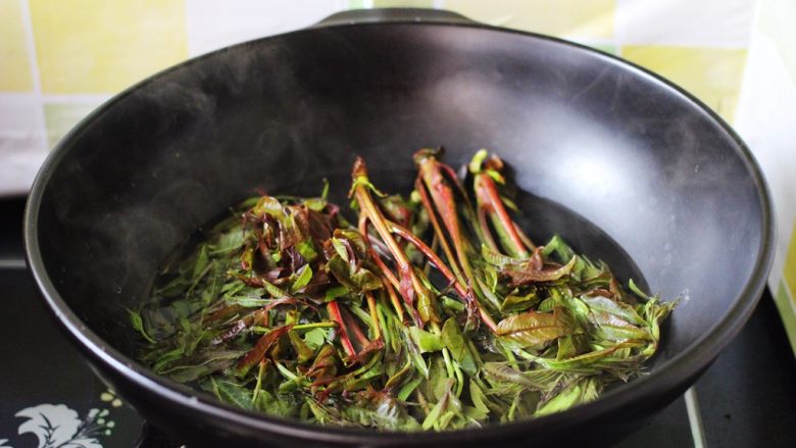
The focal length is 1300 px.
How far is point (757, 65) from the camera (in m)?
0.709
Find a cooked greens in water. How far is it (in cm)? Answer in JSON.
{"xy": [396, 308], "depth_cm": 58.7}
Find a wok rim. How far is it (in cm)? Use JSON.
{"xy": [314, 433], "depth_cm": 44.8}
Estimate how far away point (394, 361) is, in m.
0.565
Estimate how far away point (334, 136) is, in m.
0.692
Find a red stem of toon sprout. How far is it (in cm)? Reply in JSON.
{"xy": [499, 210], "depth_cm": 64.5}
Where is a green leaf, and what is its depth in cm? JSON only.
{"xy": [535, 328], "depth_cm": 56.0}
